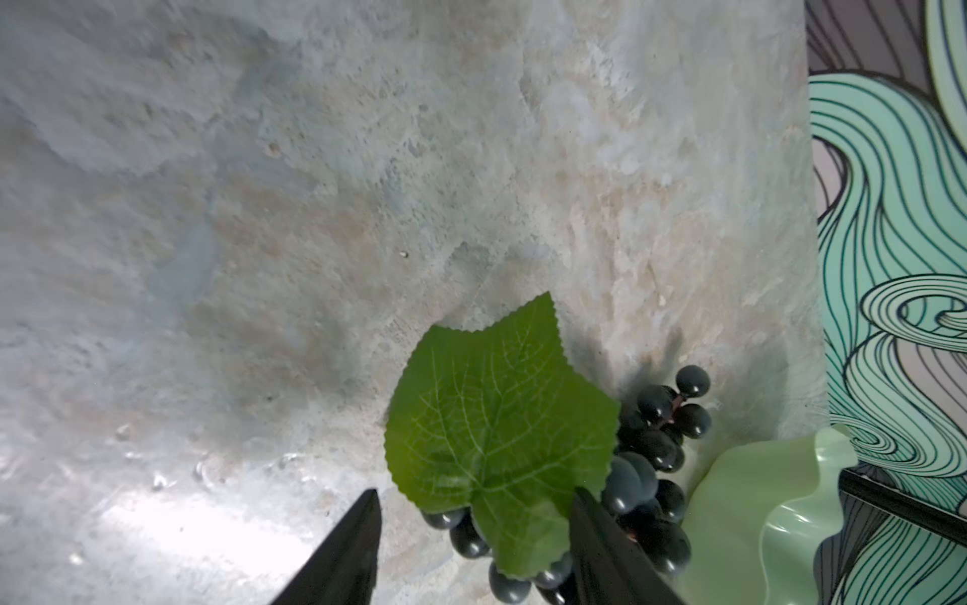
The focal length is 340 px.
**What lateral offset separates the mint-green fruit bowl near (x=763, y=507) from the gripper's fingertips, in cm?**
18.3 centimeters right

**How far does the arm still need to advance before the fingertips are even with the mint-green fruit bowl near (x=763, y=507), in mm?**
76 millimeters

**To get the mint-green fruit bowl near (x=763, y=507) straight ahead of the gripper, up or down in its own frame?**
down

